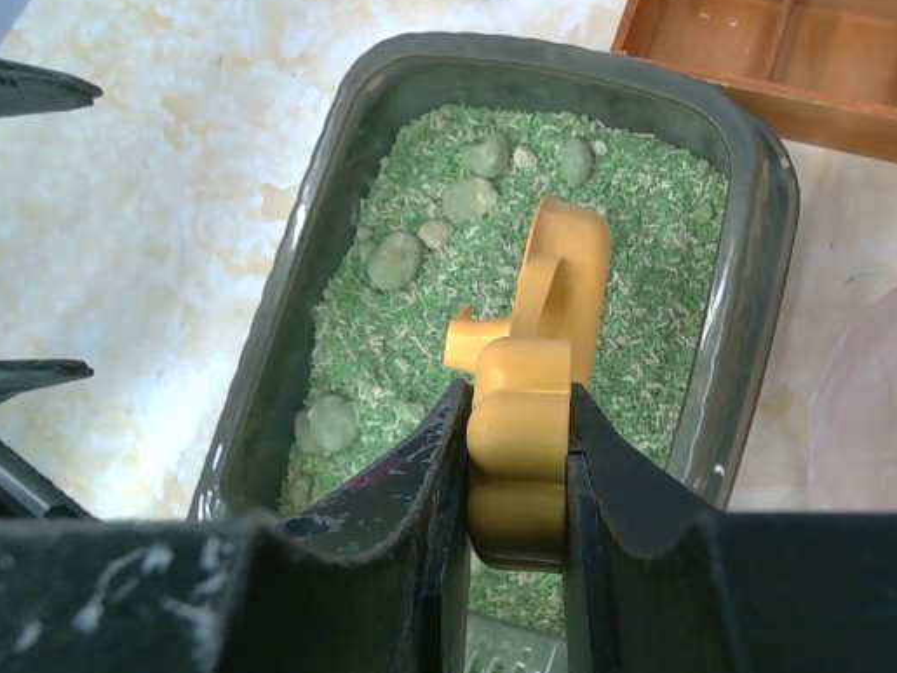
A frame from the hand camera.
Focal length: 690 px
**To crop this photo so the green litter at pixel (662,197) stays in but the yellow scoop at pixel (526,356) is cut off, which side should I trim from, right or left?**
left

**Suppose both were swapped for identical balls at the same spots. Which ball would appear tinier, the yellow scoop at pixel (526,356) or the green litter at pixel (662,197)?**
the green litter

**In 'the yellow scoop at pixel (526,356) is ___ the camera than the green litter at pixel (662,197)', which phrase, closer to or farther from, would make the sentence wrong?**
farther from

**If you stood facing the lens, would the green litter at pixel (662,197) be on your right compared to the yellow scoop at pixel (526,356)?**
no

